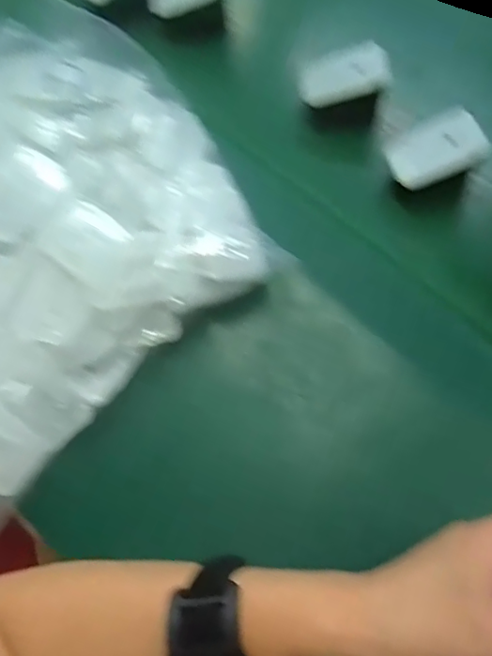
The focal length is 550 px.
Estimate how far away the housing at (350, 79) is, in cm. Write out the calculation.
Opposite edges: (298, 91), (390, 63)
Real span ≈ 7.9 cm
Span in pixels = √((390 - 298)² + (91 - 63)²) = 96 px
Distance = focal length · real span / span in pixels = 550 · 7.9 / 96 = 45.3 cm
